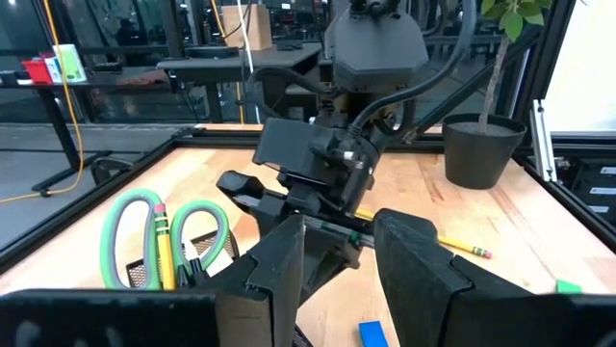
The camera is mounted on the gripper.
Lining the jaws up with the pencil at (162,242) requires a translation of 105 millimetres to the left and 52 millimetres down.
